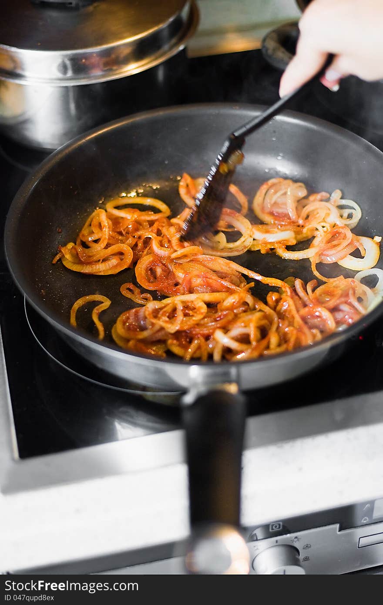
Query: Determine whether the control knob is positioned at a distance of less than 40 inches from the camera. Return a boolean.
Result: True
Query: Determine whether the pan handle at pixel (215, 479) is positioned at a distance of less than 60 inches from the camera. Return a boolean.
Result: True
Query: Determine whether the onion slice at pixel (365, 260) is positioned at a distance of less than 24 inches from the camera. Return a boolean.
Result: False
